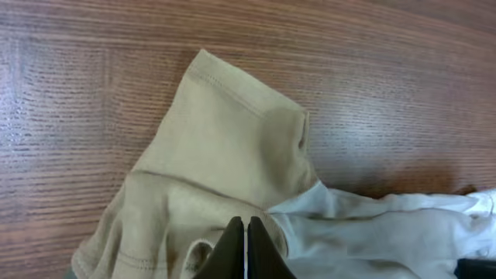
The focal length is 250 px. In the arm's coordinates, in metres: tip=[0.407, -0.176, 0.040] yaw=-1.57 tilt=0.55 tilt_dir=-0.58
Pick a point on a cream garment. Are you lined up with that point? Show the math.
Cream garment: pixel (222, 166)
Spot straight below the gripper: (220, 199)
Error right in the image ~ 0.002 m
Error up in the image ~ 0.019 m
Image right, in the arm's axes = (cos(yaw), sin(yaw)) = (cos(-1.57), sin(-1.57)) = (0.001, -1.000)
Image up, in the arm's axes = (-sin(yaw), cos(yaw)) = (1.000, 0.001)
Move = error right * image right + error up * image up = 0.002 * (0.001, -1.000) + 0.019 * (1.000, 0.001) = (0.019, -0.002) m
Goal = tip + move = (0.407, -0.176) + (0.019, -0.002) = (0.426, -0.178) m
Distance to move = sqrt(0.019**2 + (-0.002)**2) = 0.019 m
Lined up (within 0.02 m)? 0.019 < 0.02, so yes
